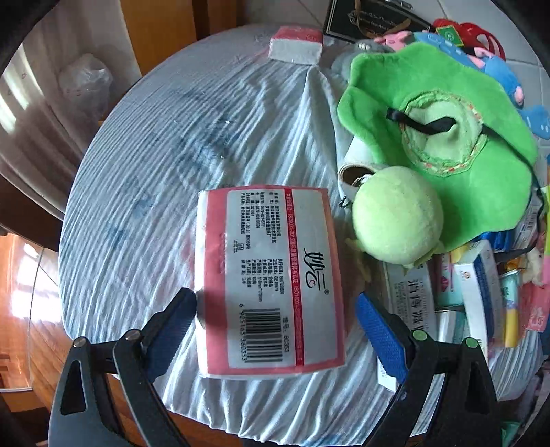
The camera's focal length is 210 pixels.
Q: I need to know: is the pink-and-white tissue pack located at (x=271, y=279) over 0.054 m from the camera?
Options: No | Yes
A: Yes
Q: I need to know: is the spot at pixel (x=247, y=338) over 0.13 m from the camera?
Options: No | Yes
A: No
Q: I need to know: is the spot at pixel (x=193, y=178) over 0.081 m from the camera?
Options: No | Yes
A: Yes
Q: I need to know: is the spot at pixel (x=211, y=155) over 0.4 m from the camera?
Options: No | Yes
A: No
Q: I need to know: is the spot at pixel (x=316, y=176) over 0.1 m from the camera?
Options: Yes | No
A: Yes
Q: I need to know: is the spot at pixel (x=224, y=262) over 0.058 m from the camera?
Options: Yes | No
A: Yes
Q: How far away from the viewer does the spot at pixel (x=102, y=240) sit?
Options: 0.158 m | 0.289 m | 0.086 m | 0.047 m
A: 0.158 m
